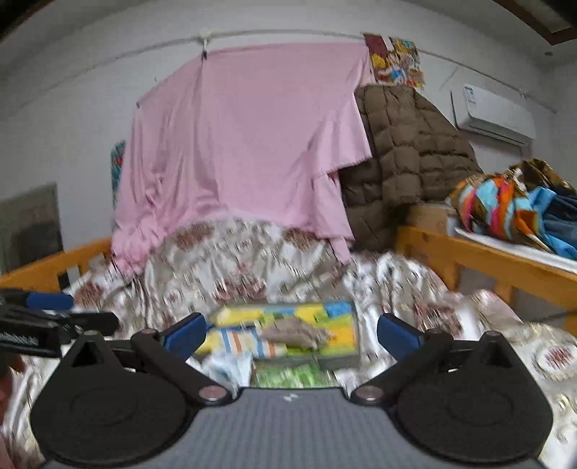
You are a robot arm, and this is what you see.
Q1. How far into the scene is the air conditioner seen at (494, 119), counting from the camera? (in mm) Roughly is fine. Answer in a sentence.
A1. The z-distance from the camera to the air conditioner seen at (494, 119) is 1124 mm.

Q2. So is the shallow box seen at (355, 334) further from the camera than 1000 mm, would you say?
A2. nope

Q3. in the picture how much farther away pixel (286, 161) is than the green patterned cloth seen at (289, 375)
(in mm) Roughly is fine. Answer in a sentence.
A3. The extra depth of pixel (286, 161) over the green patterned cloth seen at (289, 375) is 790 mm.

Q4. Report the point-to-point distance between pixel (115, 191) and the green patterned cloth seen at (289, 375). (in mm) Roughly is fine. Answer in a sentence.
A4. As the crow flies, pixel (115, 191) to the green patterned cloth seen at (289, 375) is 1309 mm.

